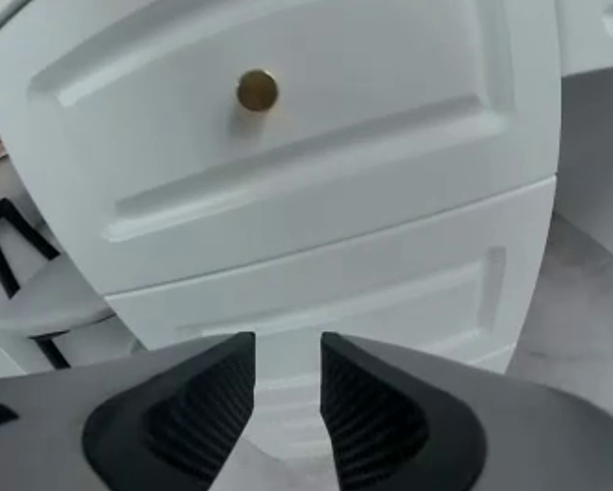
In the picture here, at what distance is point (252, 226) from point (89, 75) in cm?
13.9

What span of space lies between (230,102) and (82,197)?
12.8 centimetres

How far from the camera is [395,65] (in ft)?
0.417

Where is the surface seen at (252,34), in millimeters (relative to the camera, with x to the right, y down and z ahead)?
(-26, -105, 113)

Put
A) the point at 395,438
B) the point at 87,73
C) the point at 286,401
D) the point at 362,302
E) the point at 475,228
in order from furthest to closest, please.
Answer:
the point at 286,401, the point at 362,302, the point at 475,228, the point at 87,73, the point at 395,438

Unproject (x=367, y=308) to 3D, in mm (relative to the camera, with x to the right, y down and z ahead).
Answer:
(50, 52, 231)

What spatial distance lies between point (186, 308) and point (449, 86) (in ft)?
0.801

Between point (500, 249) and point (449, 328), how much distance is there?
0.323 feet

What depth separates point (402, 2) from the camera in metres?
0.108

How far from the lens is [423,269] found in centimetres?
21.1

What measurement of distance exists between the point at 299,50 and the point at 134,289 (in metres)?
0.213

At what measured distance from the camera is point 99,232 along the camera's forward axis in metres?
0.176

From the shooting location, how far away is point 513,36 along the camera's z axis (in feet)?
0.382

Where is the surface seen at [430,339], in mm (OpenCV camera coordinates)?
(124, 97, 270)

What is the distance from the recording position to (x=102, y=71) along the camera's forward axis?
11.6cm

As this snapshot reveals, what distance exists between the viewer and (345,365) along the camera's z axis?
0.099m

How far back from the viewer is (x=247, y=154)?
151 millimetres

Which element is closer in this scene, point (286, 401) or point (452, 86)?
point (452, 86)

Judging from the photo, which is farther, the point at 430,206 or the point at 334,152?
the point at 430,206

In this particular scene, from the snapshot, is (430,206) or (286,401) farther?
(286,401)

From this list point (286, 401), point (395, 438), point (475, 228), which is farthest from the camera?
point (286, 401)

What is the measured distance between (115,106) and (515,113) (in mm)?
247

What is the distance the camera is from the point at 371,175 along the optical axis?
0.534ft
